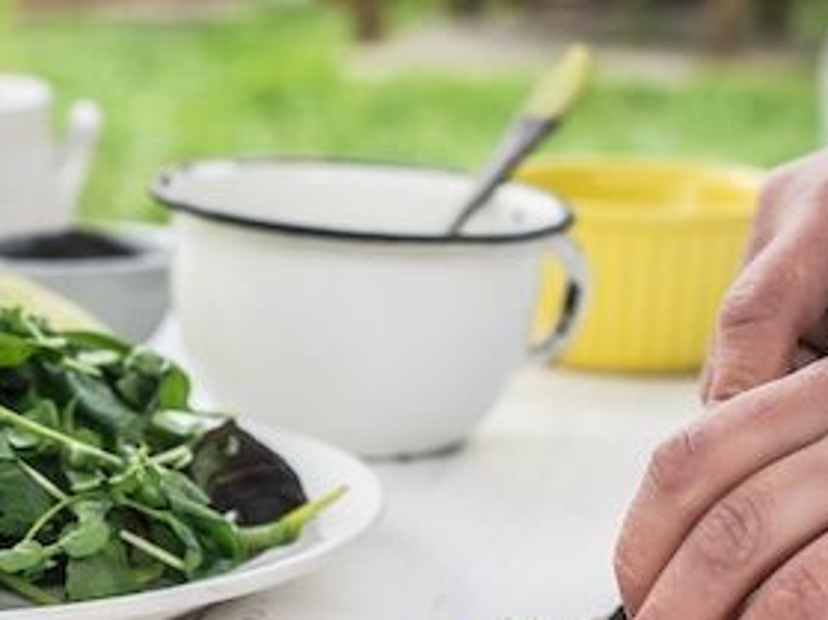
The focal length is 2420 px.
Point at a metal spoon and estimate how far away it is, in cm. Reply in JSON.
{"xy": [529, 129], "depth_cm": 93.6}
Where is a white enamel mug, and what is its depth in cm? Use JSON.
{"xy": [363, 295], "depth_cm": 86.7}
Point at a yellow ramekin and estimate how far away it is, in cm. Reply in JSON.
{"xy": [648, 253], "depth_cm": 98.6}
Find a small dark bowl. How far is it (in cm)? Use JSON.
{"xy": [93, 271], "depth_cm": 95.4}
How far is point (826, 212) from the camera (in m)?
0.758
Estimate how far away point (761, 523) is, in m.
0.648
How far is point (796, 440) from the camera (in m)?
0.656
